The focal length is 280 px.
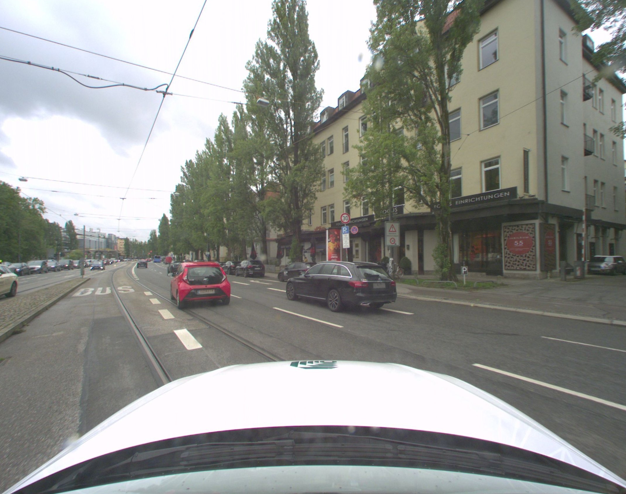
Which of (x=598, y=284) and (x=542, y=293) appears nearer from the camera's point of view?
(x=542, y=293)

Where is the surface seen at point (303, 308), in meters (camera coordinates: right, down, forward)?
(-0.29, 1.87, 8.61)

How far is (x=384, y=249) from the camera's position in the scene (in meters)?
27.2

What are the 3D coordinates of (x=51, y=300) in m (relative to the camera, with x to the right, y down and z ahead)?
(-9.27, 1.87, 9.92)

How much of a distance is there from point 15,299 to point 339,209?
91.3 ft

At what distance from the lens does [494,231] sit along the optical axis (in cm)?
2106

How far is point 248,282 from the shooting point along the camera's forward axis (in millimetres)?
19676

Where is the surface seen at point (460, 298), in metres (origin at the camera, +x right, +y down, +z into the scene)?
(5.57, 1.94, 10.80)

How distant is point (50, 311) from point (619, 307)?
17044 millimetres

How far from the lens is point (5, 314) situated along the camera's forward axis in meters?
7.25

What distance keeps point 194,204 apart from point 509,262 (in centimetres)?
7174

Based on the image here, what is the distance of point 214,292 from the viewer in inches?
342

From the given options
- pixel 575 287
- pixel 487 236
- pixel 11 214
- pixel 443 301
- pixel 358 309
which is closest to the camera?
pixel 11 214

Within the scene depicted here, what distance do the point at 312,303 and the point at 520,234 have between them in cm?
1511

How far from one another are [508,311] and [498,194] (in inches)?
457

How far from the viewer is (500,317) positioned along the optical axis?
7779 mm

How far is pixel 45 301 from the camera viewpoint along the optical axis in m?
9.51

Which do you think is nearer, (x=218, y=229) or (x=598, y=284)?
(x=598, y=284)

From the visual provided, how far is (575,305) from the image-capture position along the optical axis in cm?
912

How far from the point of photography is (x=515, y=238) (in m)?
17.7

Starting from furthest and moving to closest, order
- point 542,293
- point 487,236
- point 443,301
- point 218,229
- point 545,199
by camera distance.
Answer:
point 218,229, point 487,236, point 545,199, point 542,293, point 443,301

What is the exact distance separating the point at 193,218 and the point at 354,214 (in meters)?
45.7

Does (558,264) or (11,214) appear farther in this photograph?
(558,264)
